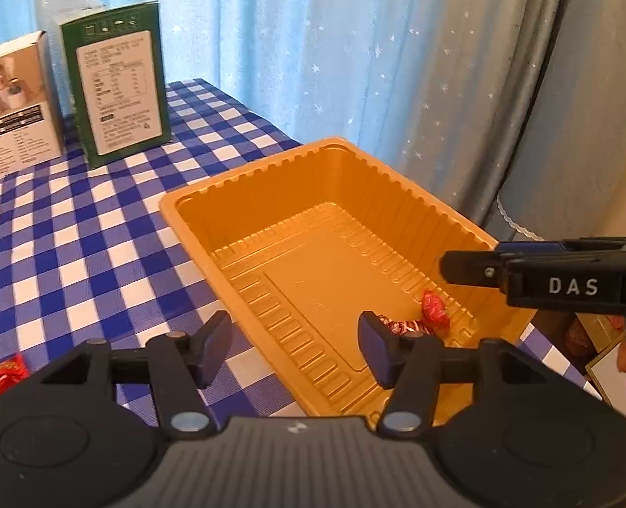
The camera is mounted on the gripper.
Where along the depth axis is the spot at 503,328, counting from the camera in inches? Number only.
10
Is it the case that the spot at 415,24 lies farther from the camera than the spot at 334,333? Return a boolean.
true
Tell me how far into the scene the spot at 96,200 sits, measured from the camera. Measure in inches. Number only.
15
is the spot at 249,380 more distant from the lens than the spot at 47,121
Return a boolean.
false
